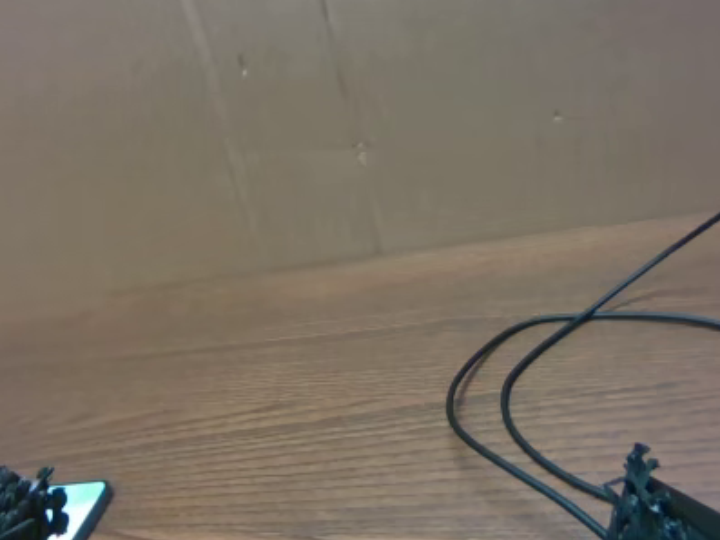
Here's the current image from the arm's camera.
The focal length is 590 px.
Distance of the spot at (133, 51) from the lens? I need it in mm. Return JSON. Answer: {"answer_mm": 622}
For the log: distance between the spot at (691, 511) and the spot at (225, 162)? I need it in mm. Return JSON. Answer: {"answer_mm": 625}
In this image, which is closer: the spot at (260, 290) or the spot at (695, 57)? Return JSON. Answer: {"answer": "spot at (695, 57)"}
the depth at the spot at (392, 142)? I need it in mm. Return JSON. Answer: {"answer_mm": 605}
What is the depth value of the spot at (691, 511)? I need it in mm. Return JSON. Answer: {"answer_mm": 78}
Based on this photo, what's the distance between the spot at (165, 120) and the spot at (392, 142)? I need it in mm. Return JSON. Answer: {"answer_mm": 254}
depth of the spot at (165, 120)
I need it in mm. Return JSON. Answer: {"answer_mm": 647}
